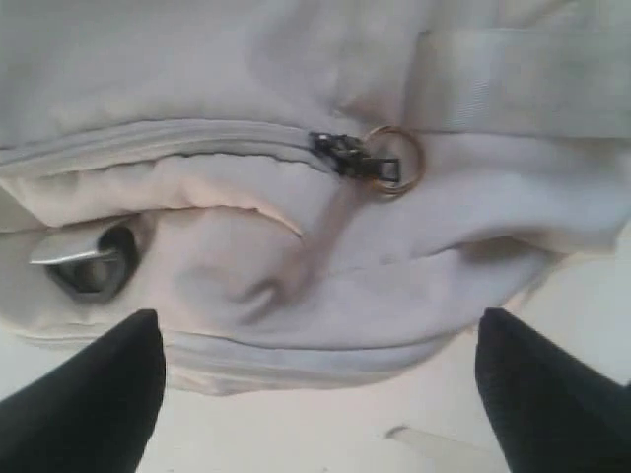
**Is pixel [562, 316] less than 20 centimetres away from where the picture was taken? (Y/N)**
N

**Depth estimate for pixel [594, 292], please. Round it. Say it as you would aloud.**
Twenty-six centimetres

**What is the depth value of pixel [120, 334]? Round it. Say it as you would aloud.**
Ten centimetres

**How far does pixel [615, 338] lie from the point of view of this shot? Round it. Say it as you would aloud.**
Twenty-six centimetres

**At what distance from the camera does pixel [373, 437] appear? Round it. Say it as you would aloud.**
Thirty centimetres

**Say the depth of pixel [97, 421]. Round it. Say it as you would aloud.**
Nine centimetres

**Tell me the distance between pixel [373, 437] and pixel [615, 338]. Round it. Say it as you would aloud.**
Fifteen centimetres

